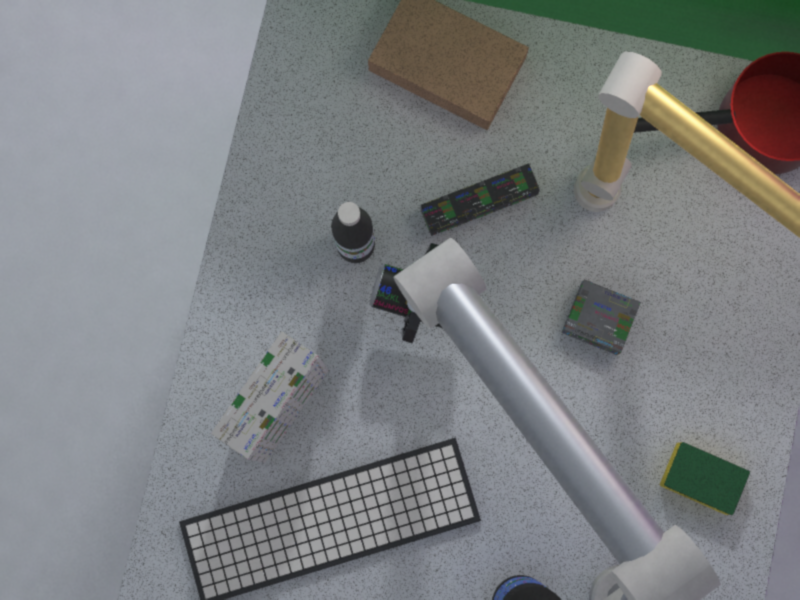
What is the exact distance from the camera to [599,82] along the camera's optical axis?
201.2cm

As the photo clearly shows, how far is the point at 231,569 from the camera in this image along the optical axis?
6.198ft

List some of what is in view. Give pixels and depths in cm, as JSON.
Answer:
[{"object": "keyboard", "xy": [329, 521], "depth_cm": 190.1}, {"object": "box", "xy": [601, 317], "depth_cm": 191.9}]

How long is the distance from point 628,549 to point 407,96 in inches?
36.39

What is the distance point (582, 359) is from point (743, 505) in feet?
1.064

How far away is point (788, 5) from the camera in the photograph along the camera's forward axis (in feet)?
6.245

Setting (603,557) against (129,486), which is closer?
(603,557)

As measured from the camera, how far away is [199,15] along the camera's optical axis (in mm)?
2891

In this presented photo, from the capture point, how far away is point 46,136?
2.852m

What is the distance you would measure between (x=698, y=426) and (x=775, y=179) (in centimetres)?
52.4

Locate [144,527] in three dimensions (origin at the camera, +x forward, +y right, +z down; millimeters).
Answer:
(1916, -385, 343)

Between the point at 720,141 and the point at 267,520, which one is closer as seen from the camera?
the point at 720,141

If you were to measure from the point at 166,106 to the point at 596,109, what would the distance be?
120.3 centimetres

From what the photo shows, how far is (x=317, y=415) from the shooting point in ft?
6.360

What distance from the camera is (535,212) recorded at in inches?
78.04

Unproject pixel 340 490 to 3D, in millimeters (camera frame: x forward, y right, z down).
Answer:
(1908, -89, 286)

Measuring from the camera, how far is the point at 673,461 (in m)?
1.887
